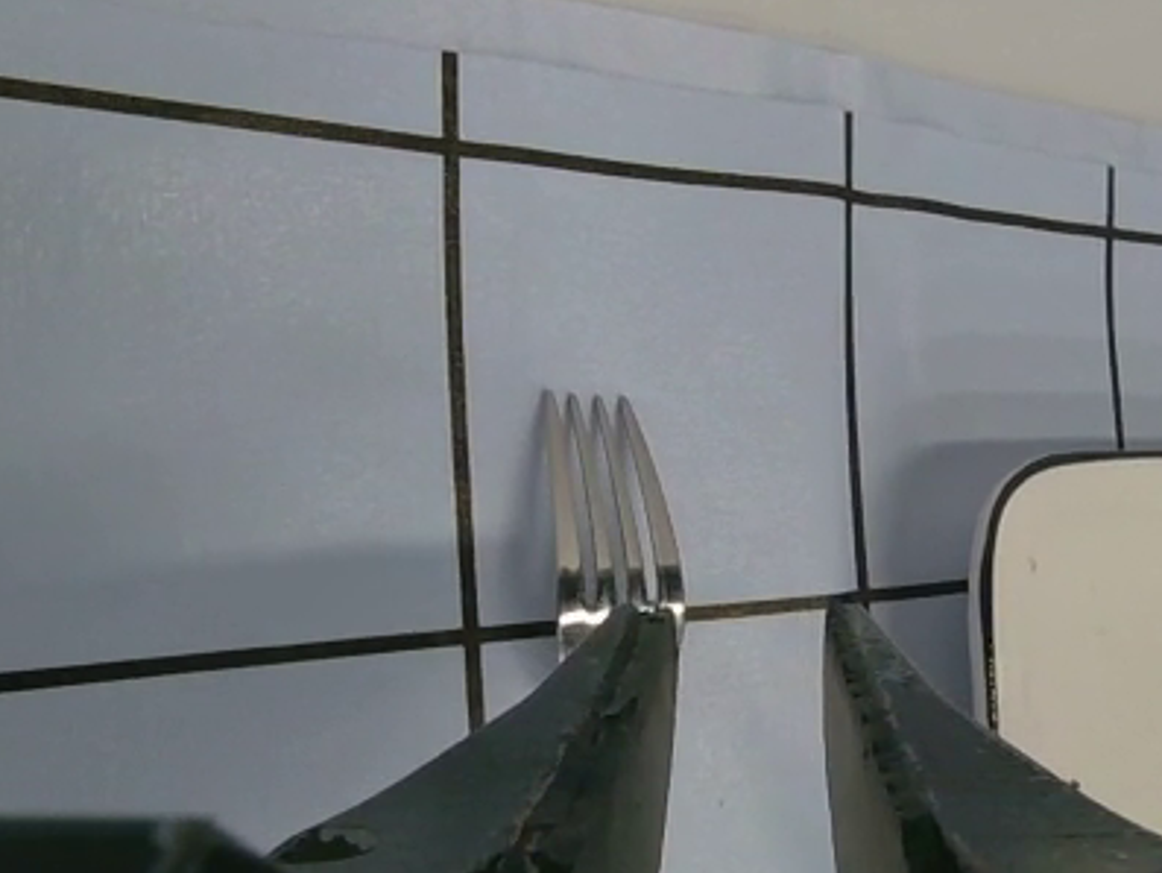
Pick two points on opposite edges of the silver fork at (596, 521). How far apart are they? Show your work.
True size ≈ 2.2 cm
Opposite edges: (553, 524), (670, 516)
Size in the image = √((670 − 553)² + (524 − 516)²) = 117 px
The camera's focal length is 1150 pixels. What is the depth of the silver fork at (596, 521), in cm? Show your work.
Depth = focal length × true size ÷ size in the image = 1150 × 2.2 ÷ 117 = 21.6 cm
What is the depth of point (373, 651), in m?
0.183
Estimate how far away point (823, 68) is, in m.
0.237
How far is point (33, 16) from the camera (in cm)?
16.1
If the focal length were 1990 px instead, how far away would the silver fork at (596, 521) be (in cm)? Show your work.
Depth = focal length × true size ÷ size in the image = 1990 × 2.2 ÷ 117 = 37.4 cm
